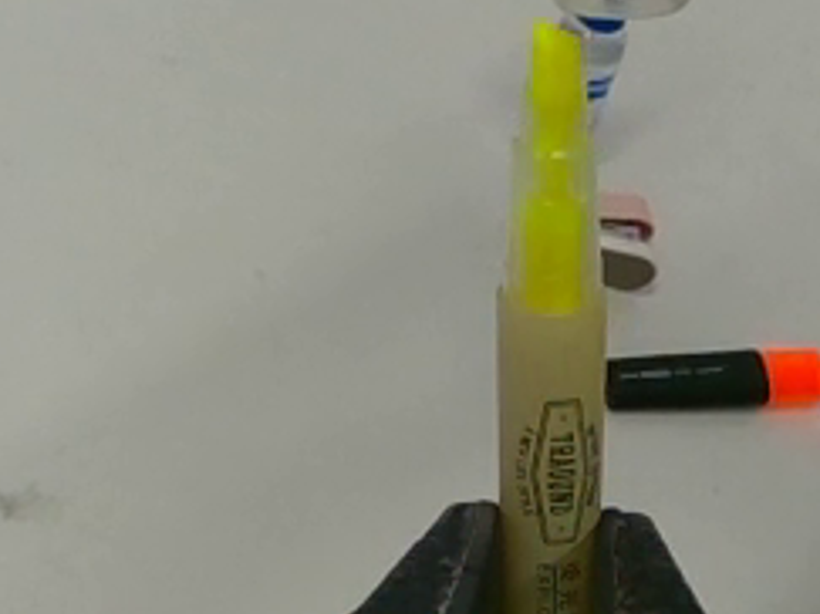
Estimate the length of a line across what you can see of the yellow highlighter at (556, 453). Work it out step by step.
Real size ≈ 1.0 cm
Opposite edges: (501, 453), (602, 453)
Size in the image = 602 − 501 = 101 px
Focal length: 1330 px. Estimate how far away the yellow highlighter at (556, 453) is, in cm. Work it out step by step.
Distance = focal length × real size / size in the image = 1330 × 1.0 / 101 = 13.2 cm
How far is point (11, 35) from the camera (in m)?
0.595
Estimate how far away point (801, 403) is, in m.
0.593
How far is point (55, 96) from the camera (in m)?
0.582
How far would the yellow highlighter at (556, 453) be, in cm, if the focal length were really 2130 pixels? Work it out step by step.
Distance = focal length × real size / size in the image = 2130 × 1.0 / 101 = 21.1 cm
